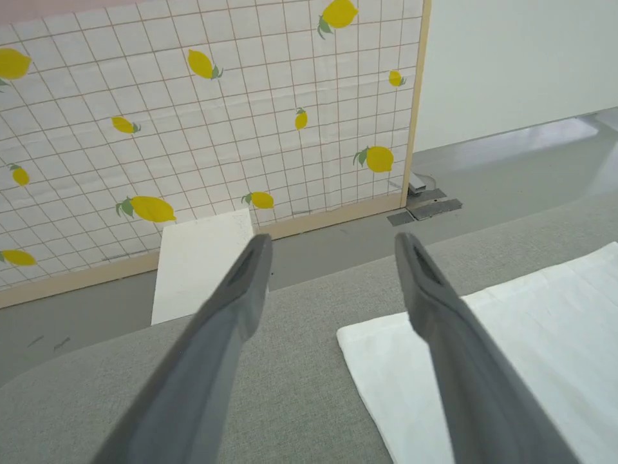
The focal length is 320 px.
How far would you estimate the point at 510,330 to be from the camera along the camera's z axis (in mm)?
297

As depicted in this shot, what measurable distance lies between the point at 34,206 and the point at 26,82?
281mm

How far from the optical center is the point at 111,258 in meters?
0.85

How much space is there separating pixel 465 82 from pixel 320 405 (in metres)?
1.03

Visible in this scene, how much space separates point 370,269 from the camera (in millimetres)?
396

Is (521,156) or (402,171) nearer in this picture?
(402,171)

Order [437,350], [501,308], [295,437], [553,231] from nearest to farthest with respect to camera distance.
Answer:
[437,350]
[295,437]
[501,308]
[553,231]

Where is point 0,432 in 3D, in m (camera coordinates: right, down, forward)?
(-0.301, 0.196, 0.303)

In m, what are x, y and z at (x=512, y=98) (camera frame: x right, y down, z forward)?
(0.703, -0.460, 1.030)

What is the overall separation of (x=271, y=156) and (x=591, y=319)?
0.66 meters

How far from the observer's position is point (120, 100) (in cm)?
59.9

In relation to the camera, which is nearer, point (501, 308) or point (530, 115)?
point (501, 308)

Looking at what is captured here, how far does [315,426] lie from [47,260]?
2.816 feet

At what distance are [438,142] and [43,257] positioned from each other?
1.21 metres

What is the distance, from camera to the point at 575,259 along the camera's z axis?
35.3cm

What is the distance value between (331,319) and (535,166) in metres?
1.17

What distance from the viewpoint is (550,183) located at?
103.0cm

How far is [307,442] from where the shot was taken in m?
0.26

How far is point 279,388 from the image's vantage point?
0.29m

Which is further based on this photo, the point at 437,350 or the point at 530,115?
the point at 530,115

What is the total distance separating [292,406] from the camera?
0.28 meters

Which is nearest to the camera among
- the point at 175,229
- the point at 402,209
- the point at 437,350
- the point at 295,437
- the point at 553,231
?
the point at 437,350

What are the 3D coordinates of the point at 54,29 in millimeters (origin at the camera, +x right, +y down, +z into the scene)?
(-421, -334, 502)
